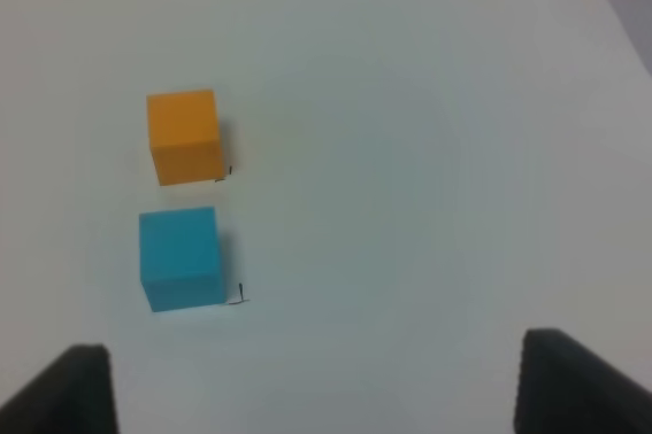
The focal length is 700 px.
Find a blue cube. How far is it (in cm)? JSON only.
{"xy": [181, 249], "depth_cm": 36.3}
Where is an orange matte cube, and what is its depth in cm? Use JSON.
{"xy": [183, 118], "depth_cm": 41.1}
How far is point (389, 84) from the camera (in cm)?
48.2
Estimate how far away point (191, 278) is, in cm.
35.7
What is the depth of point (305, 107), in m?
0.47
